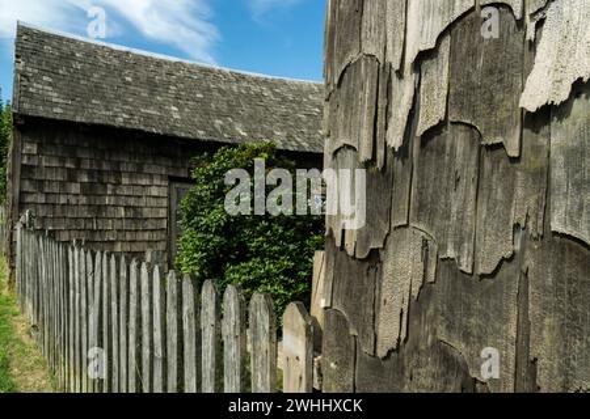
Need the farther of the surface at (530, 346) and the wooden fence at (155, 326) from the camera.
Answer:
My answer is the wooden fence at (155, 326).
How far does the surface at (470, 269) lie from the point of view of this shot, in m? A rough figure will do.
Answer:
Maybe 3.81 meters.
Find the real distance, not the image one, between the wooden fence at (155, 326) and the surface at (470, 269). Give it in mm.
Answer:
Close to 2152 millimeters.
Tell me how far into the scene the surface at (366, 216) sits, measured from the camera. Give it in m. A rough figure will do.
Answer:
Looks like 4.05 meters.
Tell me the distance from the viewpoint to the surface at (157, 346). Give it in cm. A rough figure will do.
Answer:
477 centimeters, roughly.
